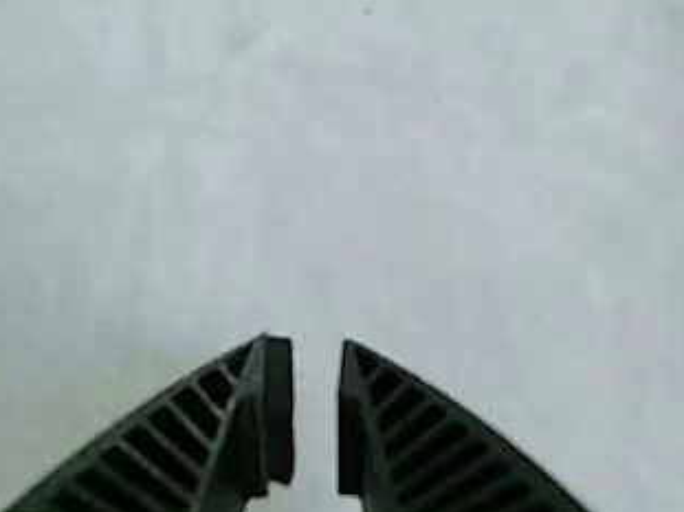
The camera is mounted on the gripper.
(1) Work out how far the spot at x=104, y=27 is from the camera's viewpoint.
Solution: It's about 22.5 cm away.
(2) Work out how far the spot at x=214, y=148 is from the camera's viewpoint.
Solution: It's about 20.5 cm away.
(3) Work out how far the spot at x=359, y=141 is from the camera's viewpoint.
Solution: It's about 19.8 cm away.
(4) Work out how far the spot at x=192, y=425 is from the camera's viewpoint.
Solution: It's about 11.4 cm away.
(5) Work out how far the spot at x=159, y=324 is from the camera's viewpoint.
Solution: It's about 19.1 cm away.
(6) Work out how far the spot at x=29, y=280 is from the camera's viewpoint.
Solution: It's about 20.2 cm away.
